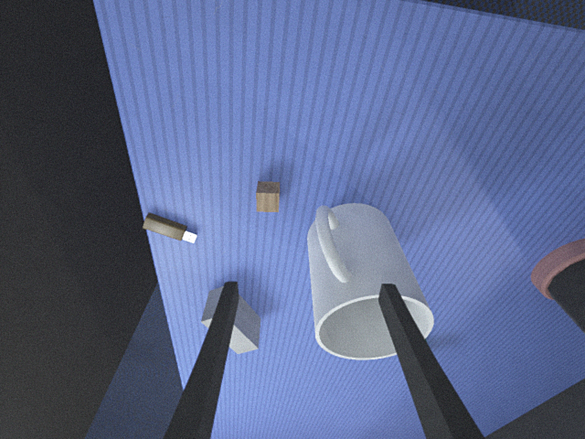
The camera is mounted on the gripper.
Between the USB stick at pixel column 168, row 228 and the block at pixel column 242, row 325, the nearer to the camera turns out to be the USB stick.
The mug at pixel column 363, row 280 sits 20.0 centimetres from the camera.
In this image, the depth of the surface at column 192, row 230 is roughly 29.3 centimetres.
The straight-line distance between the mug at pixel column 363, row 280 and the cube at pixel column 268, row 197 is 10.6 centimetres.
The photo places the surface at column 243, row 210 at a depth of 27.9 centimetres.
Along the camera's viewing axis, the cube at pixel column 268, row 197 is 24.5 centimetres out.
The z-distance from the camera to the surface at column 315, row 319 is 21.5 centimetres.
